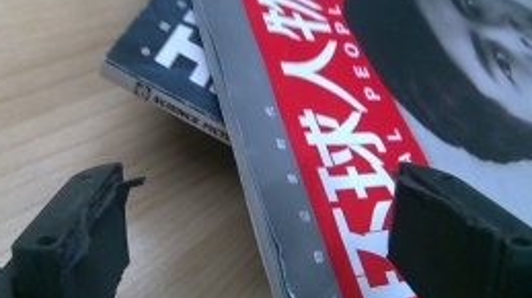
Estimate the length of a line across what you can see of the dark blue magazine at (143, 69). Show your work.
True span ≈ 3.1 cm
Opposite edges: (109, 78), (204, 53)
Apparent span = √((204 - 109)² + (78 - 53)²) = 98 px
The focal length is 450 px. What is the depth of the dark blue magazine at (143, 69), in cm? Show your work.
Depth = focal length × true span / apparent span = 450 × 3.1 / 98 = 14.2 cm
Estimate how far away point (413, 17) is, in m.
0.187
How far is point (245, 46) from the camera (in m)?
0.143
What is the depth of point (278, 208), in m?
0.117
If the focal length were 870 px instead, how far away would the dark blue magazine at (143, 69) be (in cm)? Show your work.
Depth = focal length × true span / apparent span = 870 × 3.1 / 98 = 27.5 cm
